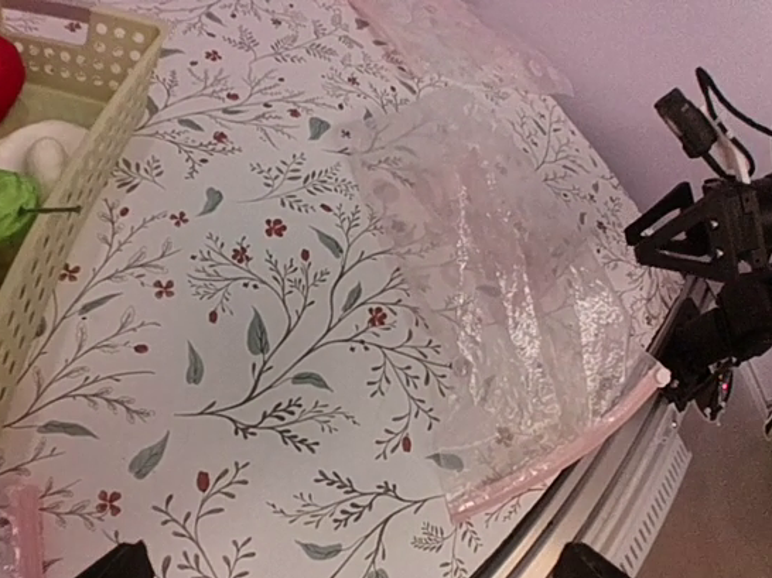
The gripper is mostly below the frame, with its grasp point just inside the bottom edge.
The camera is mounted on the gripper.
The remaining forward travel before the fingers are even with the basket seen at 92,84 is 0.289 m.
Lining up the fingers on the basket seen at 92,84 means moving them 0.199 m to the left and 0.130 m up.
